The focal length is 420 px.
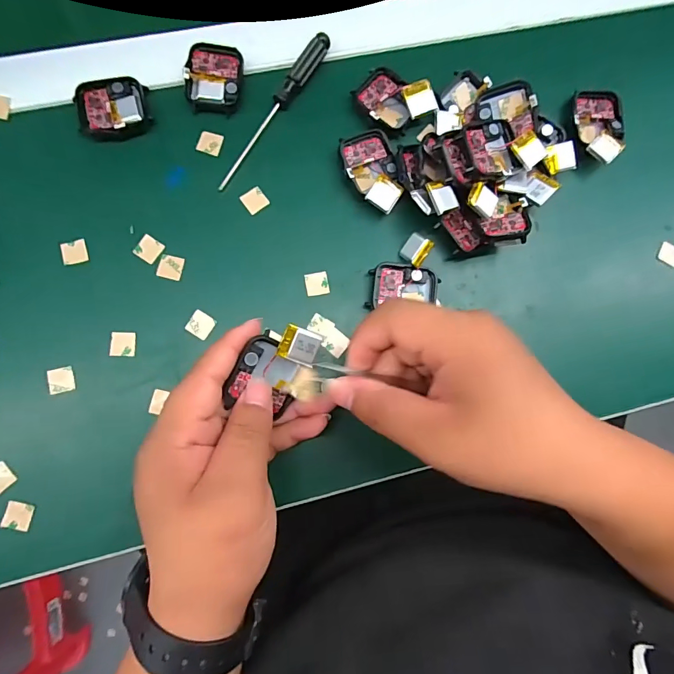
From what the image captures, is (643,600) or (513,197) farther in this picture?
(513,197)

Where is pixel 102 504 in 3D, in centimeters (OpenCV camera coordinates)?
(-14.9, 10.6, 26.5)

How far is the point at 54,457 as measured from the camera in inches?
10.26

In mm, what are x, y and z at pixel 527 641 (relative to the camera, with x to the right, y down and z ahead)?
(95, 151, 208)

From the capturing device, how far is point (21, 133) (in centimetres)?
28.0

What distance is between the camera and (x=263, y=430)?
0.703 feet

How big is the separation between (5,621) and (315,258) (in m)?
1.166

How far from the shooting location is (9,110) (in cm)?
28.2

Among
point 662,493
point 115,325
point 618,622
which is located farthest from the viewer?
point 115,325

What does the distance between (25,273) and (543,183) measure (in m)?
0.350

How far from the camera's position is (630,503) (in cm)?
18.7

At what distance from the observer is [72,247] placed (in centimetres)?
27.3

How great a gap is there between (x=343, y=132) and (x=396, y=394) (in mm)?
195

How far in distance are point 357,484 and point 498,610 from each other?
102 millimetres

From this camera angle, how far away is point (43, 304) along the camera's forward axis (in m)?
0.268

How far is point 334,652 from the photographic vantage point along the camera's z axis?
8.74 inches

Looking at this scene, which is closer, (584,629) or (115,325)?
(584,629)

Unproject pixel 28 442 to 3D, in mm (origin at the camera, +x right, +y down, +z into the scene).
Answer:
(-191, 65, 259)

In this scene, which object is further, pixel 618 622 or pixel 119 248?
pixel 119 248

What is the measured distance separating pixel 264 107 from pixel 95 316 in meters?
0.183

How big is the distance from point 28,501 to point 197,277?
171mm

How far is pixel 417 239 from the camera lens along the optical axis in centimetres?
28.3

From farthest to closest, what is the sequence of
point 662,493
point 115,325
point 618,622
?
point 115,325 → point 618,622 → point 662,493
